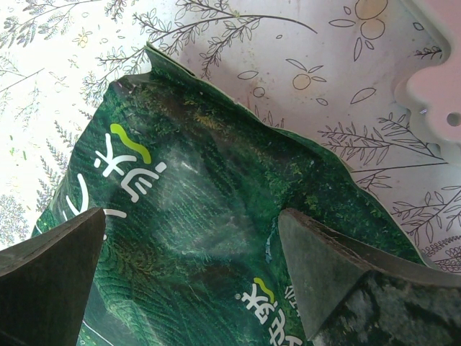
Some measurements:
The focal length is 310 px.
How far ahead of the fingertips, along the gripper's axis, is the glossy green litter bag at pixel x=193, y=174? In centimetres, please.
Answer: 0.9 centimetres
